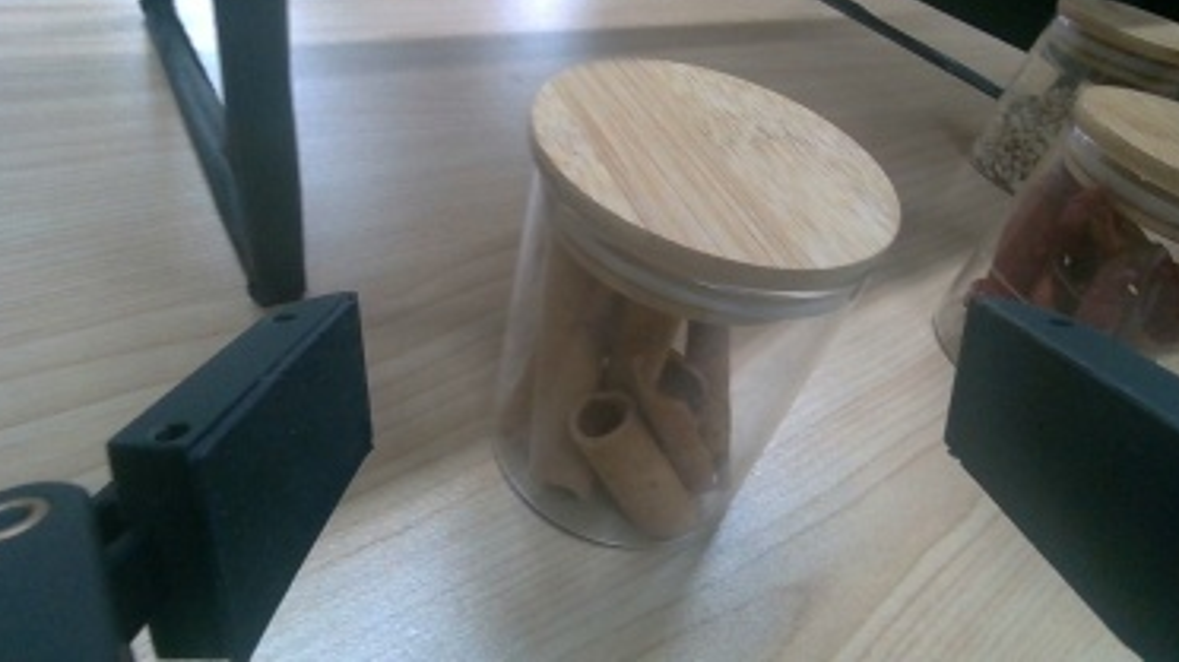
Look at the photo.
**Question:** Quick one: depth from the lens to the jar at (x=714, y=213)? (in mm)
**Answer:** 106 millimetres

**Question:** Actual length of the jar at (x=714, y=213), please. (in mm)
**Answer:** 99 millimetres

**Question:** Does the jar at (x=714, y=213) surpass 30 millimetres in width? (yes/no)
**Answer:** yes

